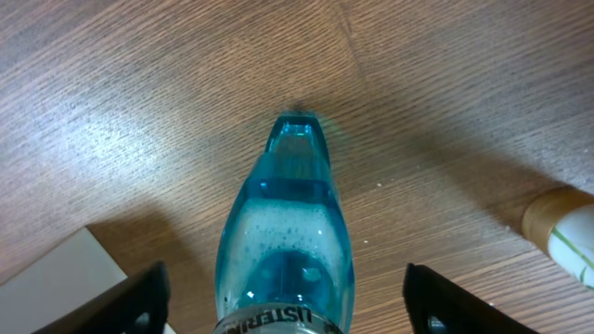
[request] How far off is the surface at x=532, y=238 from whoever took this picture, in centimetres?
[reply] Roughly 20.1 centimetres from the viewpoint.
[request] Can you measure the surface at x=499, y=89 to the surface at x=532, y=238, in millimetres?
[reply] Around 104 millimetres, point to point.
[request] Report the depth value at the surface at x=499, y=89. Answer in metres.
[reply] The depth is 0.182 metres.
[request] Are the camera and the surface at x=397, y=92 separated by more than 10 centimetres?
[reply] Yes.
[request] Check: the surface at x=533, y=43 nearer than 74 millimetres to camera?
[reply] No.
